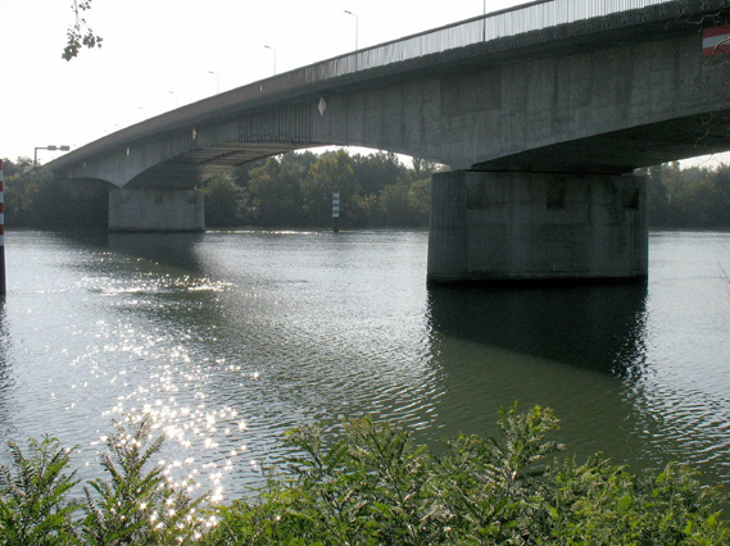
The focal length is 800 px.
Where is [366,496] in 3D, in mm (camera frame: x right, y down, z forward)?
(7, 1141, 4126)

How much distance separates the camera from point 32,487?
3.92 metres

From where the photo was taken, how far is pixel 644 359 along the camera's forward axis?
46.7 feet

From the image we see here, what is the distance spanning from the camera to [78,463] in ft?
25.5

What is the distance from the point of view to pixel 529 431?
4611 mm

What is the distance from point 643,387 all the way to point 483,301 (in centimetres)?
1019

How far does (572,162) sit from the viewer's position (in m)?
26.1

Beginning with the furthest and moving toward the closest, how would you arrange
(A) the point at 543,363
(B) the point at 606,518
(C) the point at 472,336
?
1. (C) the point at 472,336
2. (A) the point at 543,363
3. (B) the point at 606,518

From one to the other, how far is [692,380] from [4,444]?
9.68 metres

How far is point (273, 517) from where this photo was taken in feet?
13.7

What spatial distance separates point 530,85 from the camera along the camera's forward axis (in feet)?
77.4

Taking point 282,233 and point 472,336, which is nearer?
point 472,336

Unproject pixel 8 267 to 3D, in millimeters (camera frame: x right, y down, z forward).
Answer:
(-14060, -230, 31781)

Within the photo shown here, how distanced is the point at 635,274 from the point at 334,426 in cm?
2133

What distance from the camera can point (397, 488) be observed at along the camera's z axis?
4082 mm

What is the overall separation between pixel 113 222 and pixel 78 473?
208 ft

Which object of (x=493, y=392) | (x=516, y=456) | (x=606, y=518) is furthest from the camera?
(x=493, y=392)

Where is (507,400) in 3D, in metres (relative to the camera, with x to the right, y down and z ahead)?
(1.95, 1.74, 11.03)

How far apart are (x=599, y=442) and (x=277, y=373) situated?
208 inches

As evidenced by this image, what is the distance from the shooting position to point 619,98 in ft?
68.5

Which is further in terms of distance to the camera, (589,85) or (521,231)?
(521,231)

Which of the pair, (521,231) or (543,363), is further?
(521,231)

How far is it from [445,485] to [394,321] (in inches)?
556
